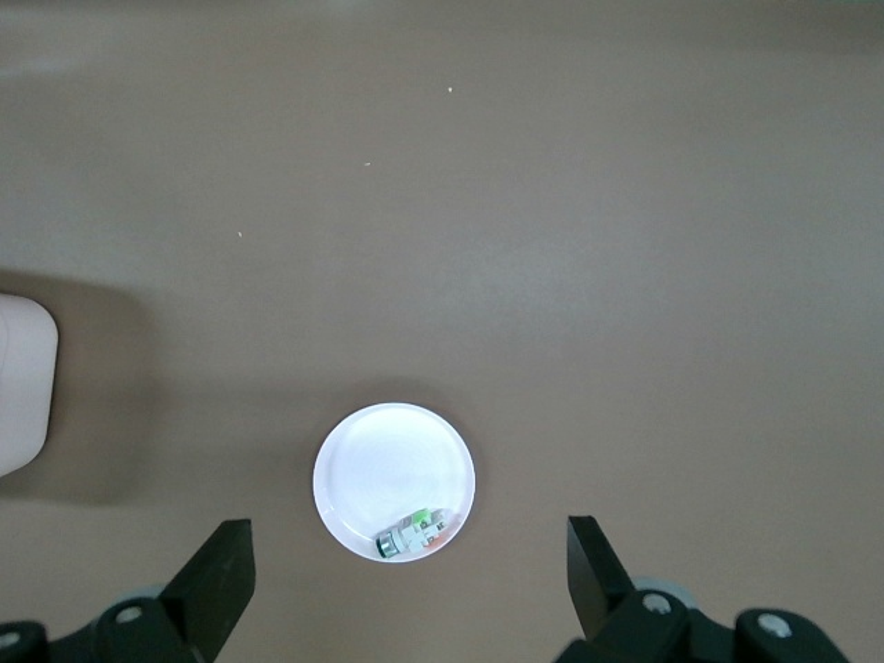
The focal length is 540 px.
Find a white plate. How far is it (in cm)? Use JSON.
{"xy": [394, 462], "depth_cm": 62.3}
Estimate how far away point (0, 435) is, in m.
0.529
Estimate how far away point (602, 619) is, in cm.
11.4
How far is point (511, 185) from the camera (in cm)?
62.3
